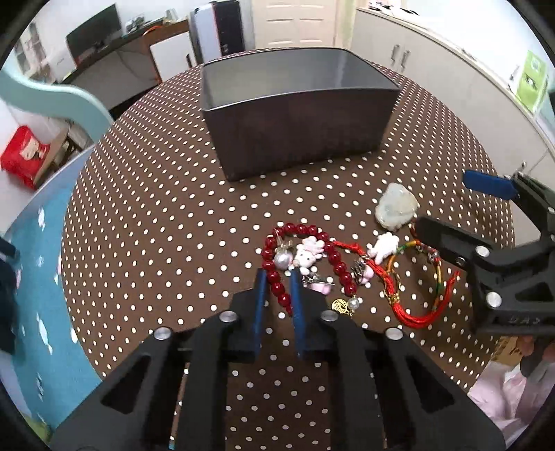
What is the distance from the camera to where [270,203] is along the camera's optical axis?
15.7 cm

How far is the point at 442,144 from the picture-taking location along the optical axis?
18.7 cm

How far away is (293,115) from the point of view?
0.437 ft

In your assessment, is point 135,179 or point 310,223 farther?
point 135,179

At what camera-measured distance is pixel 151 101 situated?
25.2 centimetres

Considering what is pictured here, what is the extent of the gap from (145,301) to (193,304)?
1.57 inches

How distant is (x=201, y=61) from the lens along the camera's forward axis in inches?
45.60

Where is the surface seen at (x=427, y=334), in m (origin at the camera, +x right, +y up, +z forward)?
(0.105, -0.078, 0.107)

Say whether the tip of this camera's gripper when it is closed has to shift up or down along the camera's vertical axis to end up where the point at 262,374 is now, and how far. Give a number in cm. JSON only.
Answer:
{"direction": "down", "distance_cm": 5.6}

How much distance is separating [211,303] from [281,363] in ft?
0.19

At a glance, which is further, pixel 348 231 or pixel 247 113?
pixel 348 231

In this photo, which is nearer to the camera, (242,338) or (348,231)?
(242,338)

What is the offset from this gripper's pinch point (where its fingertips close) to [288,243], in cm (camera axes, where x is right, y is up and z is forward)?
(0.7, 2.2, 0.9)

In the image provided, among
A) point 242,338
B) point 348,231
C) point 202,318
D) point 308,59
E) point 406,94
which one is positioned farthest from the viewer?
point 406,94

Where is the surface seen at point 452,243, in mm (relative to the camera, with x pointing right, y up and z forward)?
(92, -10, 84)

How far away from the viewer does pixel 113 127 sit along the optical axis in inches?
9.16

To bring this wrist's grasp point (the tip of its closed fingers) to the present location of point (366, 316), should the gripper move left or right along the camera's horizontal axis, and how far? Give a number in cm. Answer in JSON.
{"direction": "right", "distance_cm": 5.7}

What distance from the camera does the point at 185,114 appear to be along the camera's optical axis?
220mm

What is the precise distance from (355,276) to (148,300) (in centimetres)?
14.5

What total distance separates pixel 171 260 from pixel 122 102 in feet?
7.61

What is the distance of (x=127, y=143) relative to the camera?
0.21m

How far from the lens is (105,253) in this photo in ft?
0.47

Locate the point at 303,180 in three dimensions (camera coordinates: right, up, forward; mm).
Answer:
(20, 34, 166)

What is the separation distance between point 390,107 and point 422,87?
243 millimetres

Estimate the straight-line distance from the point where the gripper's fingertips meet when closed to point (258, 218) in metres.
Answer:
0.05

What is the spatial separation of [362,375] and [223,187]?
0.510ft

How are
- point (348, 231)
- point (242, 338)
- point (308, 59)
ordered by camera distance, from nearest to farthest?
point (242, 338)
point (348, 231)
point (308, 59)
